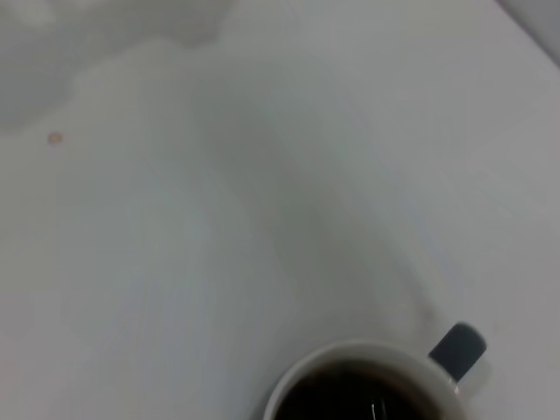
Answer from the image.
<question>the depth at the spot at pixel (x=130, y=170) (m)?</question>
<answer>About 0.385 m.</answer>
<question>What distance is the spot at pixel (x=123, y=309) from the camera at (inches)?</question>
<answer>About 13.5 in.</answer>
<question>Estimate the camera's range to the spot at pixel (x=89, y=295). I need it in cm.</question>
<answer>About 34.5 cm.</answer>
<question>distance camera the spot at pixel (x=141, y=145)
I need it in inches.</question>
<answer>About 15.5 in.</answer>
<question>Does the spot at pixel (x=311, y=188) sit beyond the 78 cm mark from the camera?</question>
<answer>No.</answer>
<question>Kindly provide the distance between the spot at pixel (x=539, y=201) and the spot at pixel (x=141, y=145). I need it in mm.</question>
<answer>About 239 mm.</answer>
